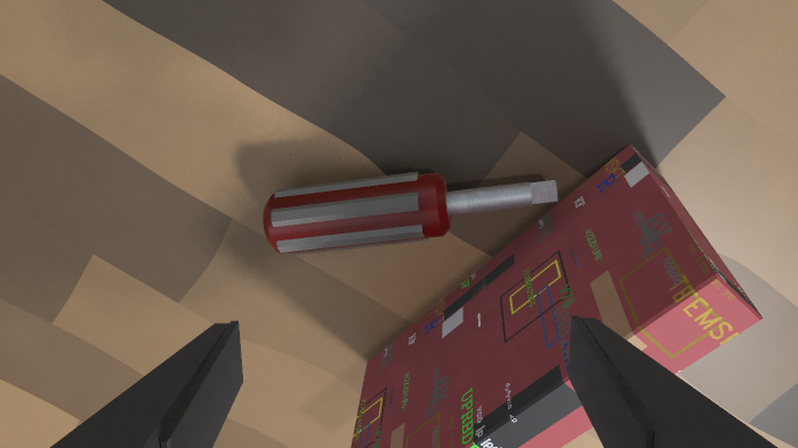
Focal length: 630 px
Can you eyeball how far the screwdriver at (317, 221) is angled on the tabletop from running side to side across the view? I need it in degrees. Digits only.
10
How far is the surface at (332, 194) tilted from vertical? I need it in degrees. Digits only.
23
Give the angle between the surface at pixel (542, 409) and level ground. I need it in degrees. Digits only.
0
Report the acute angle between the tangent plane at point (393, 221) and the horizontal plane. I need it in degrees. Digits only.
6
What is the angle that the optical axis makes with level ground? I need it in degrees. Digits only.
61
